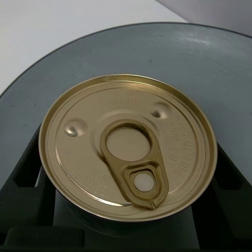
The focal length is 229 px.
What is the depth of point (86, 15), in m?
0.250
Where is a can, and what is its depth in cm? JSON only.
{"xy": [128, 145], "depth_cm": 9.4}
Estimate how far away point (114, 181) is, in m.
0.086
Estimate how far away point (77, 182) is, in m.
0.086
